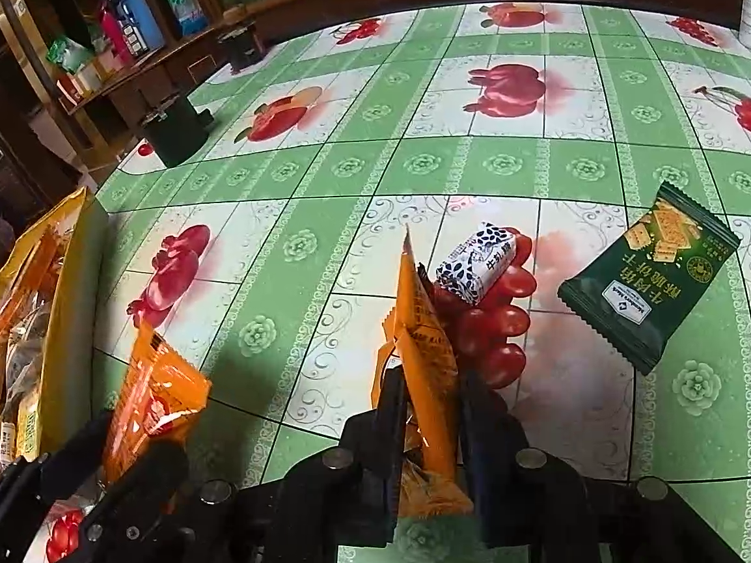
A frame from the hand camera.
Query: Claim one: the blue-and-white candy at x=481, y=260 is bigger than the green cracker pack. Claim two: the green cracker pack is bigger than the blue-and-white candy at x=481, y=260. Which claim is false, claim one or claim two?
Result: claim one
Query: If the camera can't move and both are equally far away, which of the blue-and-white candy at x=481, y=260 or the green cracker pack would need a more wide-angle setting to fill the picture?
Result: the green cracker pack
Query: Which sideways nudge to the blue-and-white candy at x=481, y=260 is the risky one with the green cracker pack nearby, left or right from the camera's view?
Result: right
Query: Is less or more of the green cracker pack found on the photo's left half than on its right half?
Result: less
